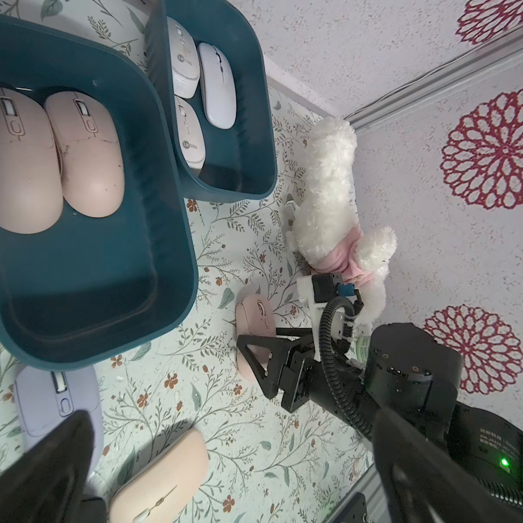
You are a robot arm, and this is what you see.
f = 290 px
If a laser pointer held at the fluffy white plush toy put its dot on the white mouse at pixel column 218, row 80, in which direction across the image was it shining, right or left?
Left.

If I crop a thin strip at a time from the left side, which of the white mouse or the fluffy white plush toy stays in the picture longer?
The fluffy white plush toy.

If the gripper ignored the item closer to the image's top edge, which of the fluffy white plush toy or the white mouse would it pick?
The fluffy white plush toy.

